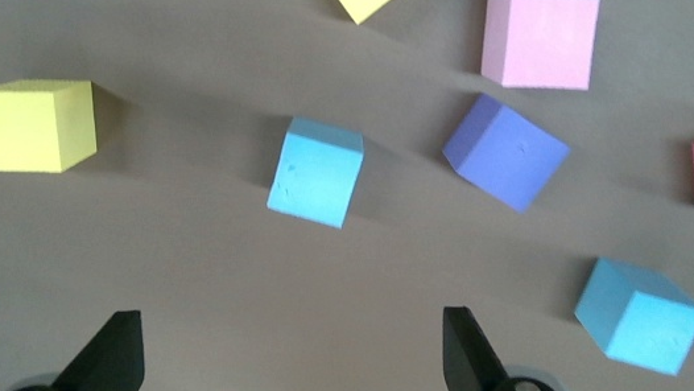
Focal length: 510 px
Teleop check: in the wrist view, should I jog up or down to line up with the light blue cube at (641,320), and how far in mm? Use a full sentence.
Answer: The vertical component of the light blue cube at (641,320)'s offset from the gripper axis, in the wrist image, is 114 mm down.
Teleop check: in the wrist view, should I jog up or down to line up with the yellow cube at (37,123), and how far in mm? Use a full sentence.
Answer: The vertical component of the yellow cube at (37,123)'s offset from the gripper axis, in the wrist image, is 41 mm up.
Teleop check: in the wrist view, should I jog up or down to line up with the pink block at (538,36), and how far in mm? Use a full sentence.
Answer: The vertical component of the pink block at (538,36)'s offset from the gripper axis, in the wrist image, is 103 mm up.
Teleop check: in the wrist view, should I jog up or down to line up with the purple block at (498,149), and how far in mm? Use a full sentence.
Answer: The vertical component of the purple block at (498,149)'s offset from the gripper axis, in the wrist image, is 22 mm up.
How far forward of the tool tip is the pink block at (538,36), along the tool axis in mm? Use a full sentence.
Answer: Counting only the direction the gripper points, the pink block at (538,36) is ahead of the jaw tips by 199 mm.
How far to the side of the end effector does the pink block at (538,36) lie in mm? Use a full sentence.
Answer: Measured left/right from the fingertips, the pink block at (538,36) sits 159 mm to the right.
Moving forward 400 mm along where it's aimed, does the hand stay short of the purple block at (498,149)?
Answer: no
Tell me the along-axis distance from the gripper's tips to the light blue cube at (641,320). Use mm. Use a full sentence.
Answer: The forward distance from the fingertips along the tool axis to the light blue cube at (641,320) is 218 mm.
